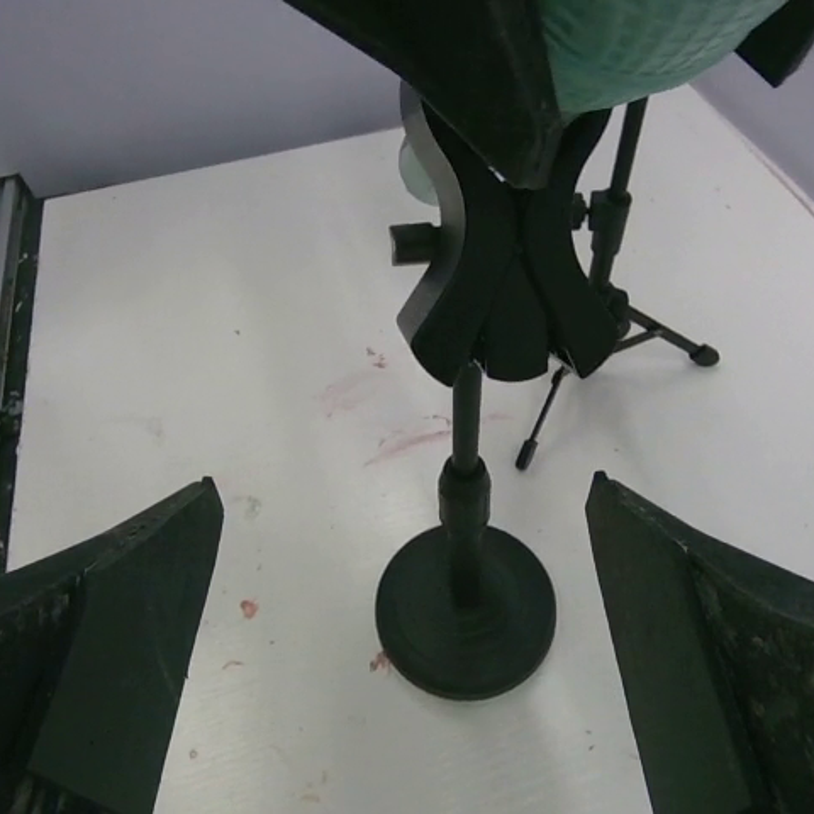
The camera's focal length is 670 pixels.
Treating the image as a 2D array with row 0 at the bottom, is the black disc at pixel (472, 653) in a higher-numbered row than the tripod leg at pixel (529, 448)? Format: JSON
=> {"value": "no"}
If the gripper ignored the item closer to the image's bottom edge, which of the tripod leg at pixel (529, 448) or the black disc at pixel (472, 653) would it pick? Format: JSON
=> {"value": "the tripod leg"}
